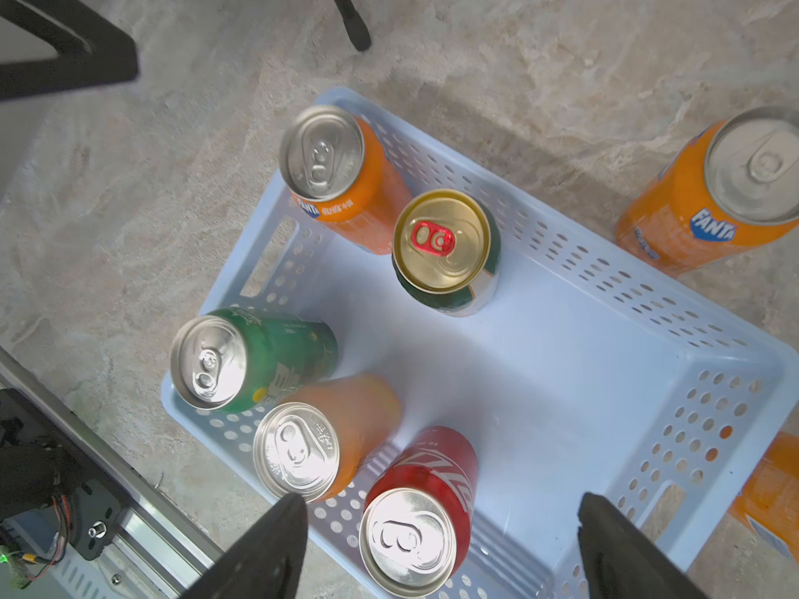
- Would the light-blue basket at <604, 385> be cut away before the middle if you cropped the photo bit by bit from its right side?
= yes
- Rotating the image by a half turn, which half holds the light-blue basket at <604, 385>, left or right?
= left
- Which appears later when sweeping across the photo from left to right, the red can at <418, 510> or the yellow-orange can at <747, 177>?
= the yellow-orange can
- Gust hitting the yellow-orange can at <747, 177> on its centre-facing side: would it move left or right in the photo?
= right
